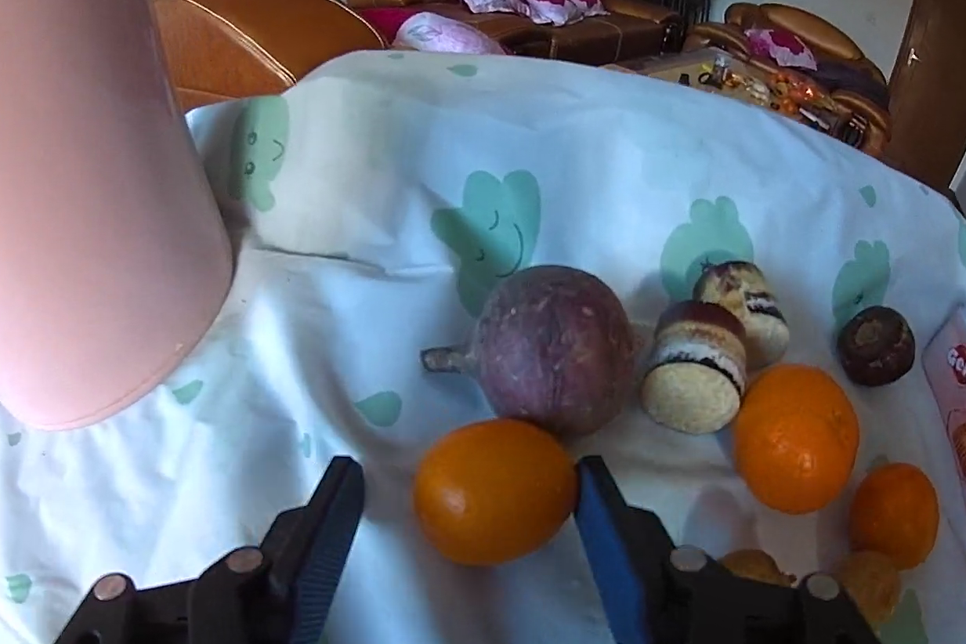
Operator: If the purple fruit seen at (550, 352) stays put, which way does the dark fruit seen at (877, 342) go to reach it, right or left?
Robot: left
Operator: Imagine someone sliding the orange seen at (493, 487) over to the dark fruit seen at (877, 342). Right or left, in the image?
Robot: right
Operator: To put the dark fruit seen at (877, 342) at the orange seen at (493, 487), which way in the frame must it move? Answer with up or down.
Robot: down
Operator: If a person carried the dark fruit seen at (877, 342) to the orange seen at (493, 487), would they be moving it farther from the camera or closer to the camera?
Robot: closer
